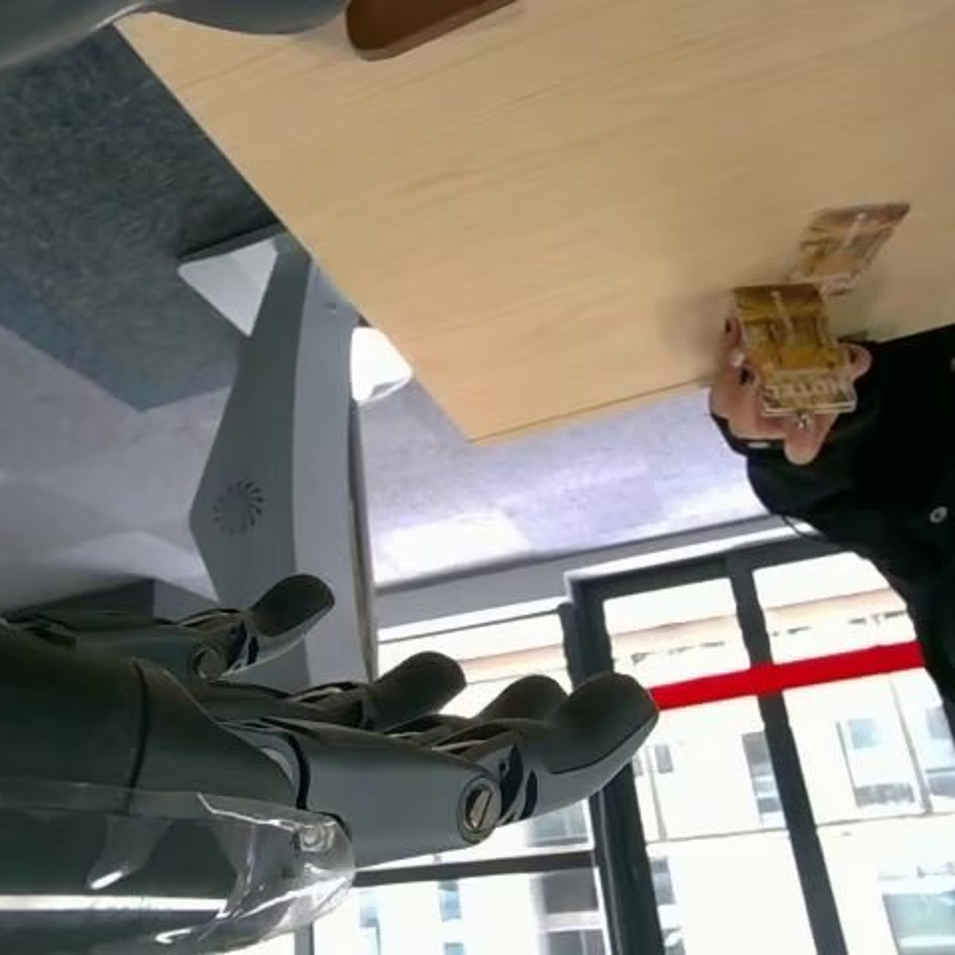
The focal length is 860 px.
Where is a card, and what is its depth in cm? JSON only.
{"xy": [798, 359], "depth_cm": 50.8}
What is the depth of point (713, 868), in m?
3.08
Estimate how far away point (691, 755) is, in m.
3.25
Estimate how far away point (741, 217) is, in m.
0.46
